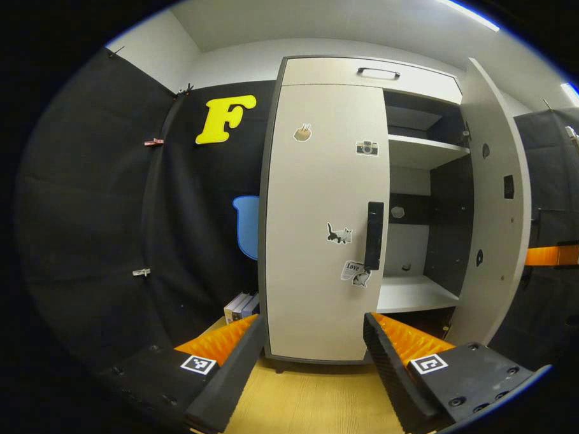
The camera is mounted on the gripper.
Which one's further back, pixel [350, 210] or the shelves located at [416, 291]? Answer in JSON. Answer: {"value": "shelves located at [416, 291]"}
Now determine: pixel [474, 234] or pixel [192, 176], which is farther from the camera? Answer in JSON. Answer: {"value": "pixel [192, 176]"}
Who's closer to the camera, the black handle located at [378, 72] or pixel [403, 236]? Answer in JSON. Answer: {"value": "black handle located at [378, 72]"}
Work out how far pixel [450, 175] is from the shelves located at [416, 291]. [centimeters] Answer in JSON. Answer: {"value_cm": 41.8}
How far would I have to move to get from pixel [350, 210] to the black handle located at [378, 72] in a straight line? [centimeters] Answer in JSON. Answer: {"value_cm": 42.8}
